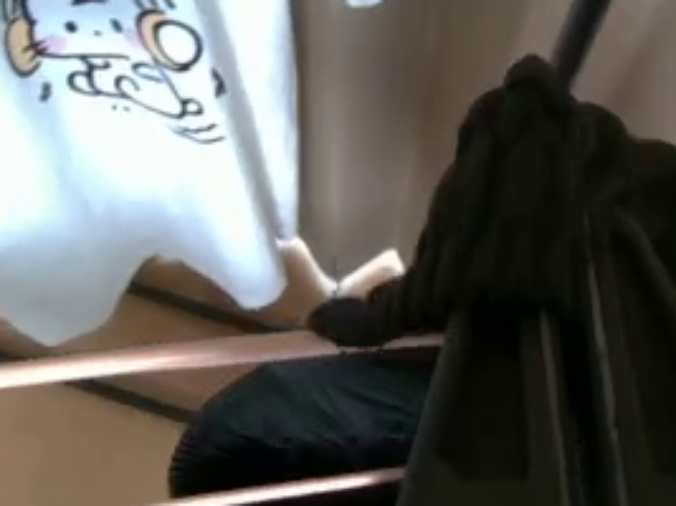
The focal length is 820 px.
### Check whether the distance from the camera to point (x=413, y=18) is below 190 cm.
Yes.

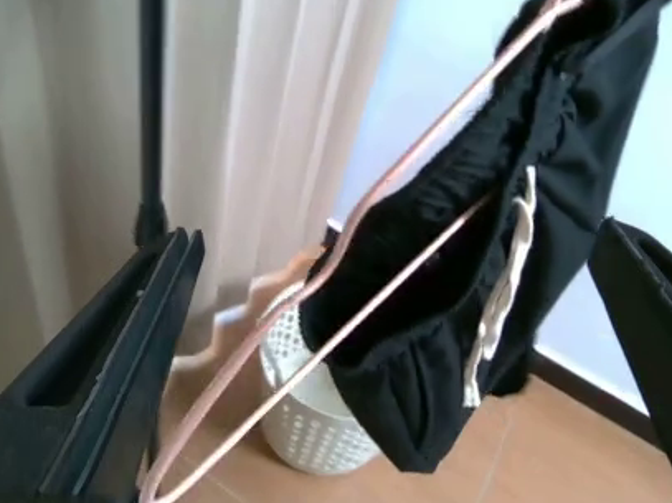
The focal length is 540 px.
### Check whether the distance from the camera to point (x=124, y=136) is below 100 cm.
Yes.

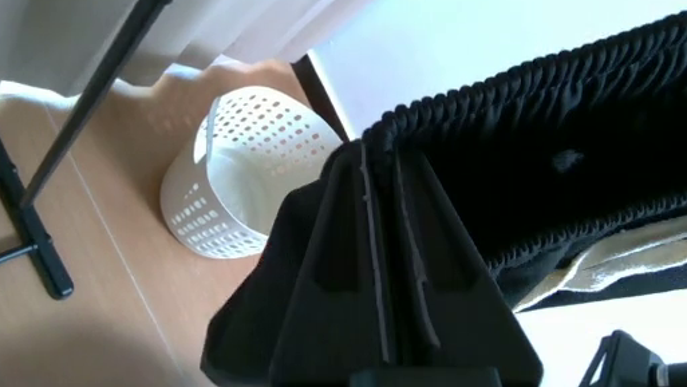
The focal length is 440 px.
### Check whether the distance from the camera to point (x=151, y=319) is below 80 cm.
No.

